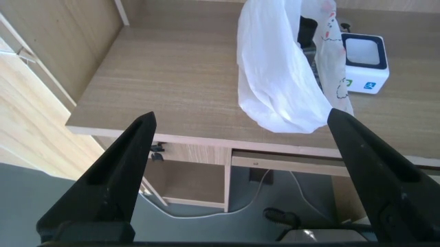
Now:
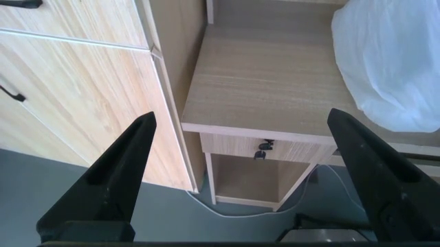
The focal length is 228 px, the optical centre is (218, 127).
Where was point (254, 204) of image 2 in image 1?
[204, 205]
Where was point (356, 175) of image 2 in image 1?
on the gripper
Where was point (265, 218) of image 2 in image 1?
[216, 219]
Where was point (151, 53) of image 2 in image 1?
[19, 56]
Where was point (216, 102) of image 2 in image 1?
[106, 104]
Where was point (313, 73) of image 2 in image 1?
[213, 73]
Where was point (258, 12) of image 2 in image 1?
[179, 13]
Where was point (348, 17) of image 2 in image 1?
[243, 17]
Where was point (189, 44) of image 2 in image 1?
[94, 47]
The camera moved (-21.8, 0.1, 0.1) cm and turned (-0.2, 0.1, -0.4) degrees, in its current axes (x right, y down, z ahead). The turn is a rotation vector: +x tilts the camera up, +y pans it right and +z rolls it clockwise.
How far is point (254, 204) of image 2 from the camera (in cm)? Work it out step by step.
Match in image 1: (204, 205)
Lens distortion: small
Without the rotation = (204, 205) rotated by (0.2, -0.1, 0.4) degrees = (203, 204)
Parallax in x = 203 - 254 = -51 px
Pixels from centre = 203 - 218 = -15 px
Depth = (focal length × move right - pixels from centre × move ahead) / parallax = (228 × (-21.8) - (-15) × 0.1) / (-51) = (-4970.4 - (-1.5)) / (-51) = -4968.9 / (-51) = 97.4 cm
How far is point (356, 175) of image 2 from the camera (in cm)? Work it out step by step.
Match in image 1: it moves with the camera, so can't triangulate
Estimated depth ≈ 10.4 cm
